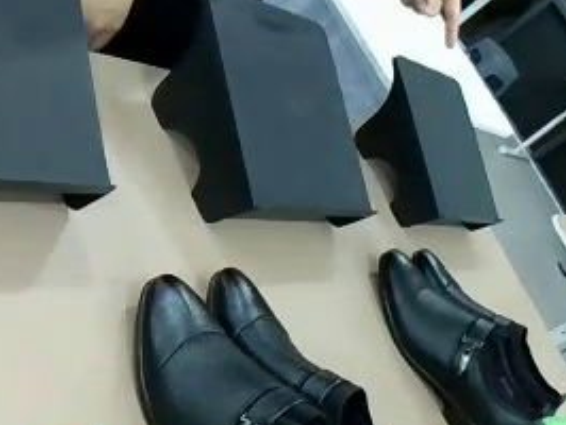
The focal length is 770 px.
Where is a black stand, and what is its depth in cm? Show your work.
Pixel: (422, 134)
Opposite edges: (394, 73), (444, 224)
Apparent size = sqrt((444 - 394)^2 + (224 - 73)^2) = 159 px
Physical size: about 22.5 cm
Depth = focal length * physical size / apparent size = 770 * 22.5 / 159 = 109.0 cm
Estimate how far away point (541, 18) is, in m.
4.938
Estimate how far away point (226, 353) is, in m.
0.579
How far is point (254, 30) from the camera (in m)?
0.803
